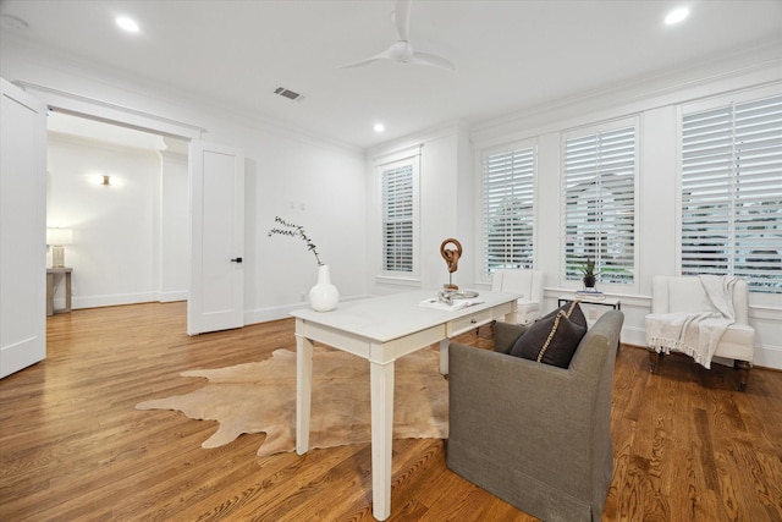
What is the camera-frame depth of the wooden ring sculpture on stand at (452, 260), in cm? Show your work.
Edges: (449, 238), (456, 289)
Real size across the view: about 33.0 cm
Size in pixels = sqrt((456 - 449)^2 + (289 - 238)^2) = 51 px
Focal length: about 320 px
Distance = focal length * real size / size in pixels = 320 * 33.0 / 51 = 207.1 cm
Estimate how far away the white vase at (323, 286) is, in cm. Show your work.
Edges: (324, 264), (323, 311)
Real size across the view: about 25.3 cm
Size in pixels = sqrt((324 - 323)^2 + (311 - 264)^2) = 47 px
Distance = focal length * real size / size in pixels = 320 * 25.3 / 47 = 172.3 cm
